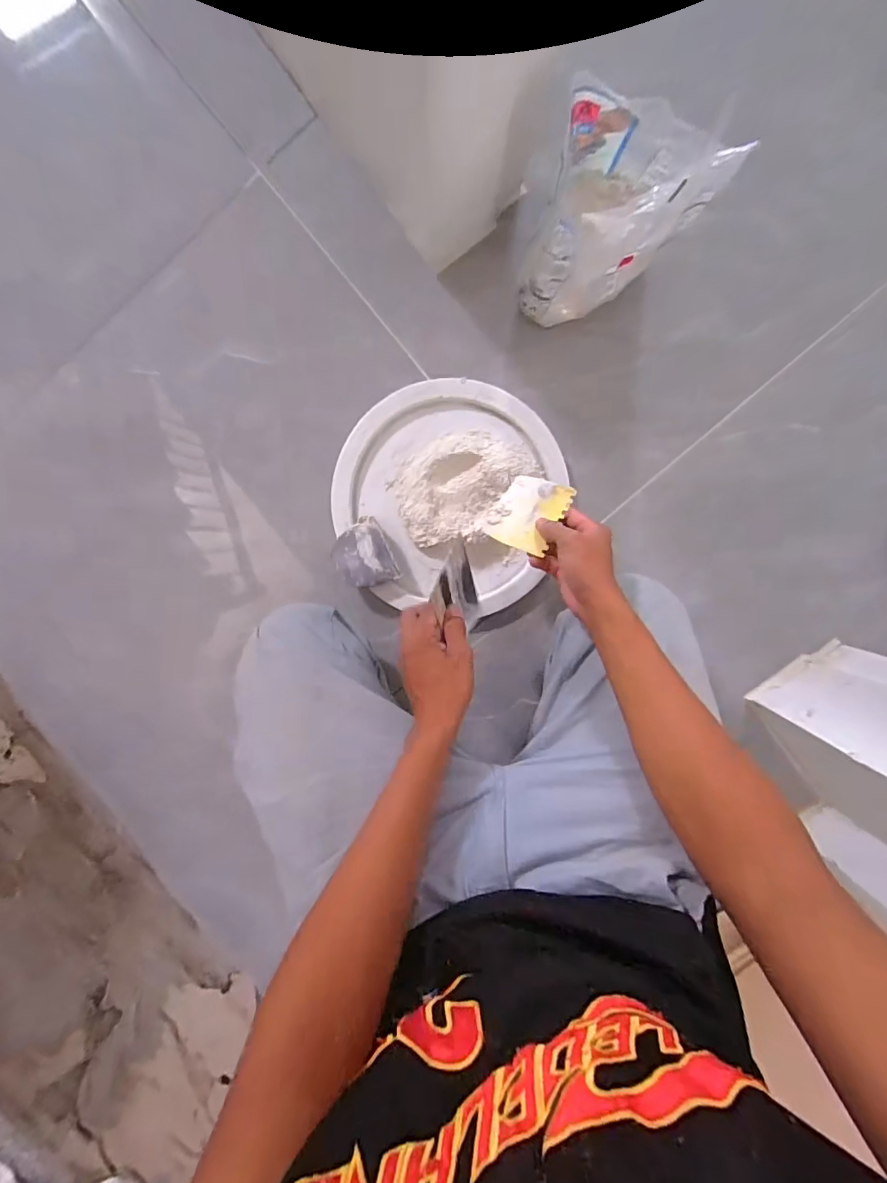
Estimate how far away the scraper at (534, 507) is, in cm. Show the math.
Edge pixels: (546, 480), (511, 548)
Real size ≈ 8.8 cm
Apparent size = √((546 - 511)² + (548 - 480)²) = 76 px
Focal length ≈ 480 px
Distance from the camera = focal length · real size / apparent size = 480 · 8.8 / 76 = 55.6 cm
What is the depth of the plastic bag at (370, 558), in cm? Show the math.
Edge pixels: (354, 524), (380, 585)
Real size ≈ 8.5 cm
Apparent size = √((380 - 354)² + (585 - 524)²) = 66 px
Distance from the camera = focal length · real size / apparent size = 480 · 8.5 / 66 = 61.8 cm
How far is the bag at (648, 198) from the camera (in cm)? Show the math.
Edge pixels: (658, 98), (545, 328)
Real size ≈ 26.2 cm
Apparent size = √((658 - 545)² + (328 - 98)²) = 256 px
Distance from the camera = focal length · real size / apparent size = 480 · 26.2 / 256 = 49.1 cm
